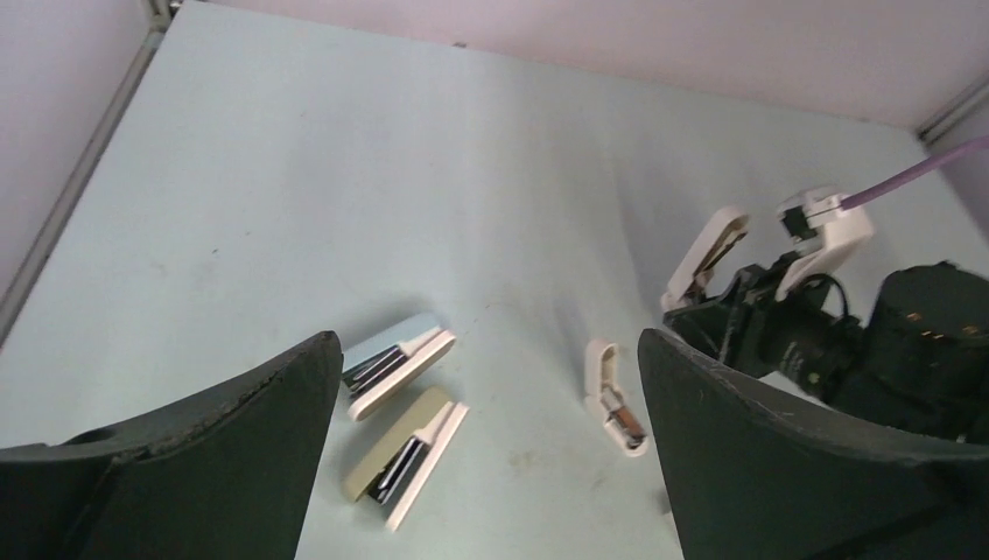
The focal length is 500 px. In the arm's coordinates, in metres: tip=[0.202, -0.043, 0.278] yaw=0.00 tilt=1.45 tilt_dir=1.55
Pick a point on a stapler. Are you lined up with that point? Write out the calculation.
Stapler: at (708, 247)
Spot straight below the gripper: (421, 489)
Error right in the image ≈ 0.215 m
Error up in the image ≈ 0.181 m
Image right, in the arm's axes = (cos(yaw), sin(yaw)) = (cos(0.00), sin(0.00)) = (1.000, 0.000)
Image up, in the arm's axes = (-sin(yaw), cos(yaw)) = (0.000, 1.000)
Move = error right × image right + error up × image up = 0.215 × (1.000, 0.000) + 0.181 × (0.000, 1.000) = (0.215, 0.181) m
Target = tip + move = (0.202, -0.043) + (0.215, 0.181) = (0.417, 0.138) m
Distance to move = √(0.215² + 0.181²) = 0.281 m
Lined up (within 0.02 m)? 0.281 ≥ 0.02, so no
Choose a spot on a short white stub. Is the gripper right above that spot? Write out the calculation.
Short white stub: at (614, 396)
Spot straight below the gripper: (421, 489)
Error right in the image ≈ 0.158 m
Error up in the image ≈ 0.082 m
Image right, in the arm's axes = (cos(yaw), sin(yaw)) = (cos(0.00), sin(0.00)) = (1.000, 0.000)
Image up, in the arm's axes = (-sin(yaw), cos(yaw)) = (0.000, 1.000)
Move = error right × image right + error up × image up = 0.158 × (1.000, 0.000) + 0.082 × (0.000, 1.000) = (0.158, 0.082) m
Target = tip + move = (0.202, -0.043) + (0.158, 0.082) = (0.360, 0.039) m
Distance to move = √(0.158² + 0.082²) = 0.178 m
Lined up (within 0.02 m)? 0.178 ≥ 0.02, so no
